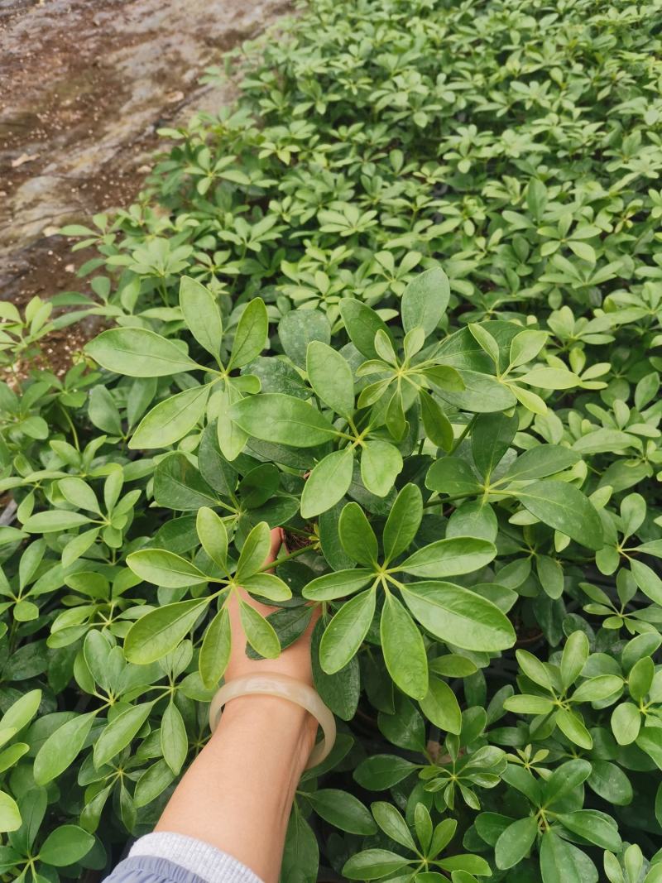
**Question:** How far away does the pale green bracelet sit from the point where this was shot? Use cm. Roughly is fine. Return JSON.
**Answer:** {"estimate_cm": 45}

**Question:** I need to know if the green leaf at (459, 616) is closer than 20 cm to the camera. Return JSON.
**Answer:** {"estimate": false}

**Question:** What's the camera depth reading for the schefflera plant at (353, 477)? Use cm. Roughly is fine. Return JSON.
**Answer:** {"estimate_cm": 44}

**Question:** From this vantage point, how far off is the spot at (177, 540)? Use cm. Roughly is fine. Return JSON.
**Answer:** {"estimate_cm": 44}

